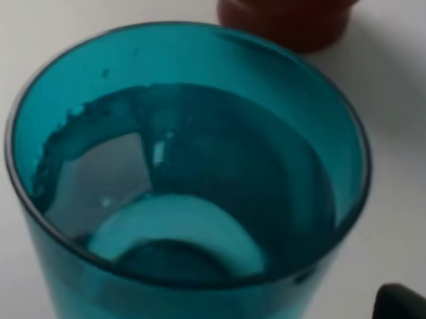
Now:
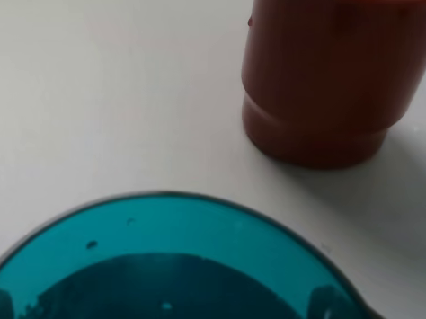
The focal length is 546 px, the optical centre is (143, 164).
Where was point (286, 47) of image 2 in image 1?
out of view
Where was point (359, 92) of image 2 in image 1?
out of view
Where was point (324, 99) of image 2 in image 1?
out of view
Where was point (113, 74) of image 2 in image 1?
out of view
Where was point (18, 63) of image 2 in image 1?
out of view
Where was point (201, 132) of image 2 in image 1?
hidden
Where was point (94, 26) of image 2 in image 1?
out of view
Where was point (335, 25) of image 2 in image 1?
out of view
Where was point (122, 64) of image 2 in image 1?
out of view
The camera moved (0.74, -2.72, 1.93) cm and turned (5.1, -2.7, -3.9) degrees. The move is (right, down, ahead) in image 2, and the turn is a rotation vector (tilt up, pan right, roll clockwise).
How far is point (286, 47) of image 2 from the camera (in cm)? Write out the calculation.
Match in image 1: out of view, so can't triangulate
Depth ≈ 20.9 cm
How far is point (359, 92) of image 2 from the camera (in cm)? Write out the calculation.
Match in image 1: out of view, so can't triangulate
Depth ≈ 21.2 cm
